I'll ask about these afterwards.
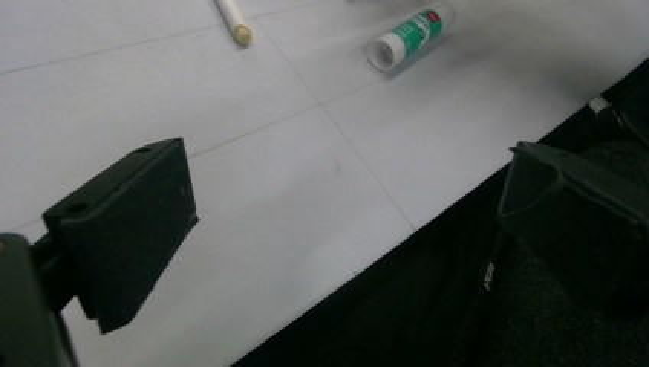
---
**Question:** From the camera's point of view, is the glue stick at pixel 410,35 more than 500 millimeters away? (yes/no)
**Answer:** no

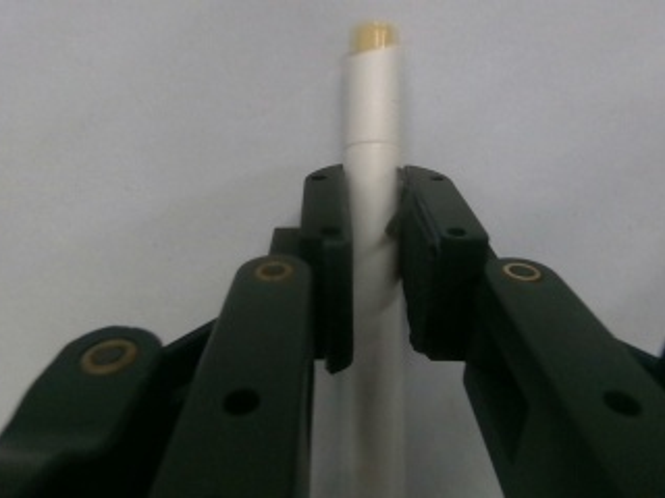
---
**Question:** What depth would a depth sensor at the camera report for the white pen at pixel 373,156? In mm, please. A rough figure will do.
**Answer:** 95 millimeters

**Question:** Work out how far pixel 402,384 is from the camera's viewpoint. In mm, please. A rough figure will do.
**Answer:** 97 millimeters

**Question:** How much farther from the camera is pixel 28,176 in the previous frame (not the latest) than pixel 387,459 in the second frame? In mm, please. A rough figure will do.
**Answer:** 71 millimeters

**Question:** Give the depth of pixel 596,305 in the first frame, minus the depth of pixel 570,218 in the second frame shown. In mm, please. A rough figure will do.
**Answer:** -43 millimeters

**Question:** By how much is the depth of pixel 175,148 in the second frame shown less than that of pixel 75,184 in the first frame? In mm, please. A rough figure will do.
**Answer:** 61 millimeters

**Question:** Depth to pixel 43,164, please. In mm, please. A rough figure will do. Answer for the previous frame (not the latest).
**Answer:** 169 millimeters

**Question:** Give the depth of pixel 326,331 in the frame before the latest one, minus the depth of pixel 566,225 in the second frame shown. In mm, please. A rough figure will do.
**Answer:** 75 millimeters

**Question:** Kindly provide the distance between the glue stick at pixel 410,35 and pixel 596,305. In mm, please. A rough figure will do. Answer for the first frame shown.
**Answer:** 237 millimeters

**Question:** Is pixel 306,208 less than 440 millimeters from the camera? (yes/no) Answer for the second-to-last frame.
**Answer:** yes

